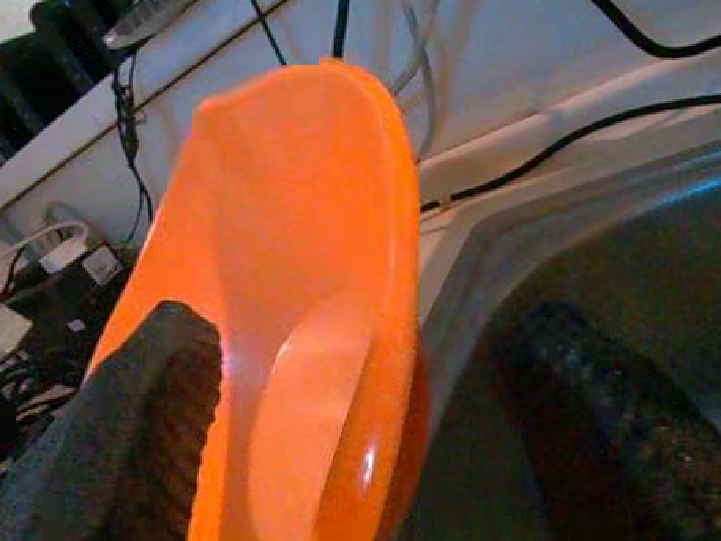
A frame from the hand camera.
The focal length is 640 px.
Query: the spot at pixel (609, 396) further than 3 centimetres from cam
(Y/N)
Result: Y
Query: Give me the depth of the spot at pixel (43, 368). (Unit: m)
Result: It's about 0.629 metres away.
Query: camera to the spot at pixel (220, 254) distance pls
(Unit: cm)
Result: The depth is 22.4 centimetres.
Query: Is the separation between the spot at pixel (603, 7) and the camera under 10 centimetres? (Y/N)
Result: N
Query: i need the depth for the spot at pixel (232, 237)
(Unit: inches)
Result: About 8.6 inches.
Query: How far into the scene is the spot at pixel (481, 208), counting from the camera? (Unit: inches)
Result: Somewhere near 18.4 inches.
